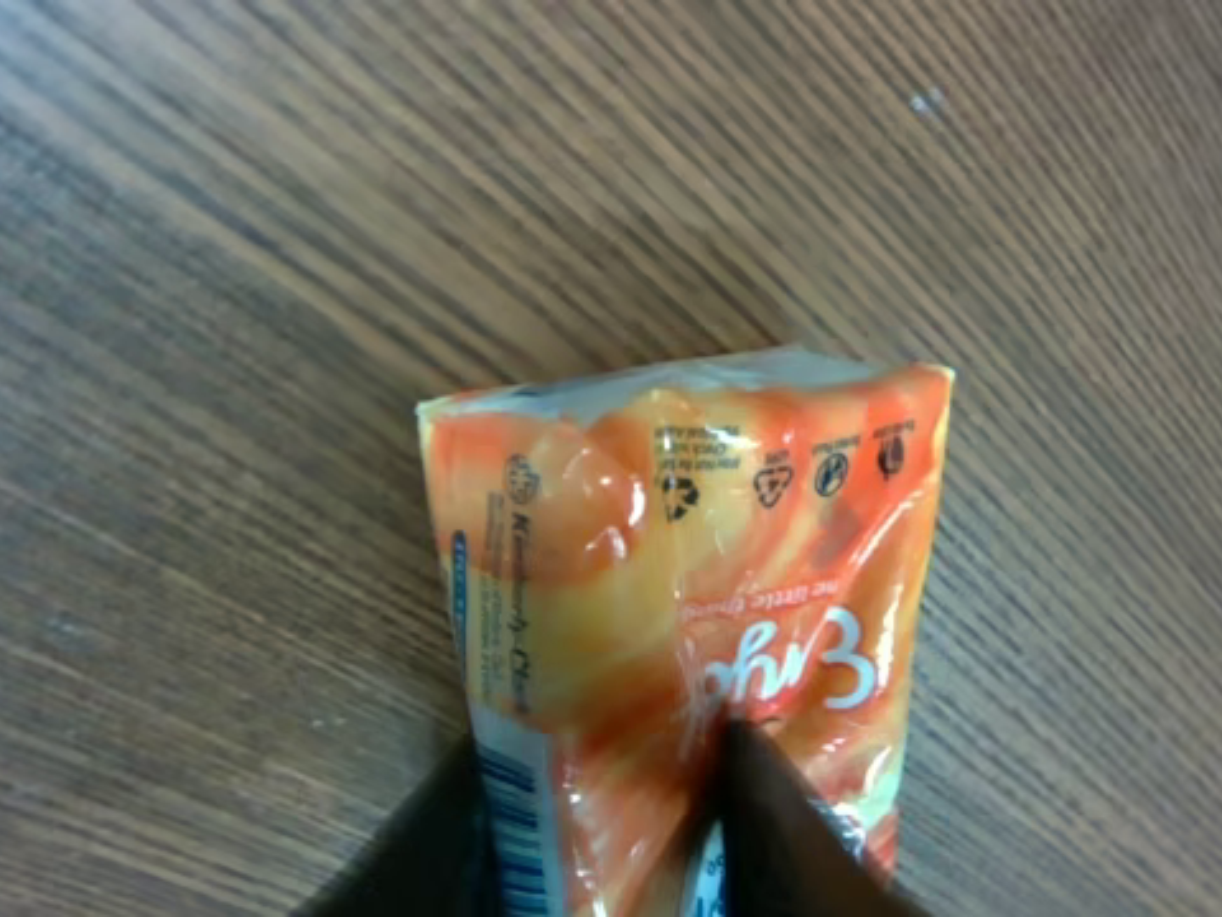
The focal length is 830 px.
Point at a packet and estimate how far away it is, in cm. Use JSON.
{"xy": [683, 505], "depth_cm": 7.3}
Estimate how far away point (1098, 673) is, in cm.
14.1
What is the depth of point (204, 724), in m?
0.09
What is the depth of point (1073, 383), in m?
0.12
